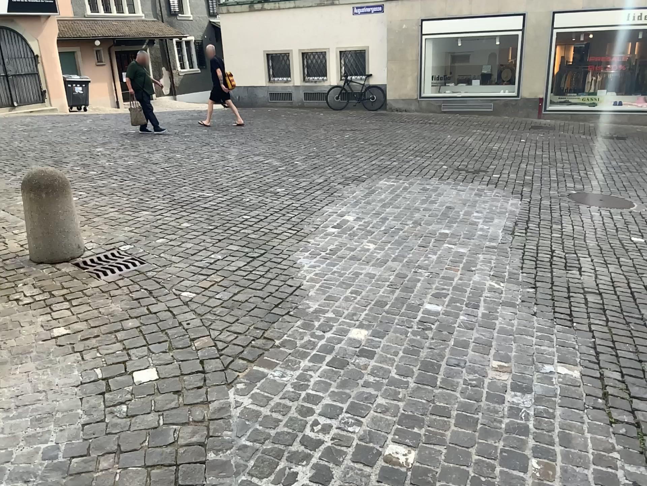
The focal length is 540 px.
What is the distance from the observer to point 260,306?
338 centimetres

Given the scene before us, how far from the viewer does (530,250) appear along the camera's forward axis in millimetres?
4723

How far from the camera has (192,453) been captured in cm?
210

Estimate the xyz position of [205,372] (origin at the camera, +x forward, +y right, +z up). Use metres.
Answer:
(2.65, -0.56, -0.63)

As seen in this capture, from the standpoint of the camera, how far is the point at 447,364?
2.81m

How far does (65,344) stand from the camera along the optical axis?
9.48ft

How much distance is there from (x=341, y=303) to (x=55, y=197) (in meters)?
2.26

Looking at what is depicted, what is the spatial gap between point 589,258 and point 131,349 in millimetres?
3779

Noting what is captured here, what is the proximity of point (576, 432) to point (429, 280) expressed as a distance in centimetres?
173

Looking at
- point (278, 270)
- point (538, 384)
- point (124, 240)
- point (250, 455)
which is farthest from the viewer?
point (124, 240)

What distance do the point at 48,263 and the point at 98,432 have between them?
91.3 inches

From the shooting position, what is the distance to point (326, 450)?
7.02ft

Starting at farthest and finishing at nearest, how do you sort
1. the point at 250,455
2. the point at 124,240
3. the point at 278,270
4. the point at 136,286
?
the point at 124,240 → the point at 278,270 → the point at 136,286 → the point at 250,455

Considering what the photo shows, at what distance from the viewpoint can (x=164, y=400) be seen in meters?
2.42

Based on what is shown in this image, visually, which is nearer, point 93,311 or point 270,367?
point 270,367

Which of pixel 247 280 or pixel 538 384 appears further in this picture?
pixel 247 280

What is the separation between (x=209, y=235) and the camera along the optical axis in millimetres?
4711

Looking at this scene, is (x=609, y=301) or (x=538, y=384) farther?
(x=609, y=301)

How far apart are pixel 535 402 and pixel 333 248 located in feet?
7.56

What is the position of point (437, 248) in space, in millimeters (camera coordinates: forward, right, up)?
(4637, 1025, -41)

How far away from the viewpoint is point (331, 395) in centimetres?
250

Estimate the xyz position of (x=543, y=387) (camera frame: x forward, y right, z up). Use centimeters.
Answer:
(263, 110, -70)

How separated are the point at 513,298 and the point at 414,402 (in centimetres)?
155
